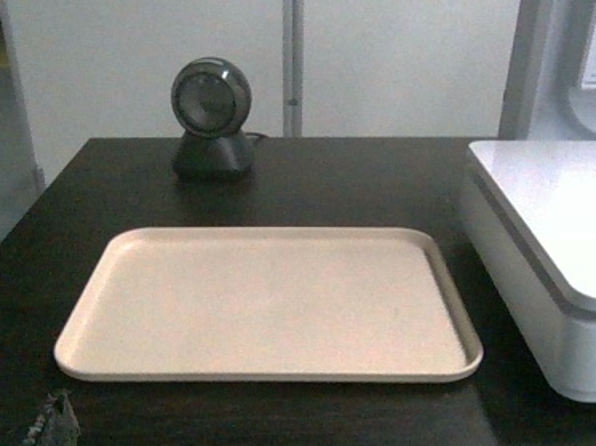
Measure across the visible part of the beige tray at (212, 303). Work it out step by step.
Real size ≈ 30.3 cm
Endpoints: (77, 303), (462, 305)
Size in the image = √((462 − 77)² + (305 − 303)²) = 385 px
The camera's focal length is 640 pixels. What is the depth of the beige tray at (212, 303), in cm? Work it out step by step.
Depth = focal length × real size / size in the image = 640 × 30.3 / 385 = 50.4 cm
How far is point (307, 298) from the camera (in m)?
0.531
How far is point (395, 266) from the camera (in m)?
0.574
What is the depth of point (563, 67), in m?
0.642
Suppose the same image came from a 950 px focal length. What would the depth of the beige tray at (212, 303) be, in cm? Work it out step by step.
Depth = focal length × real size / size in the image = 950 × 30.3 / 385 = 74.8 cm
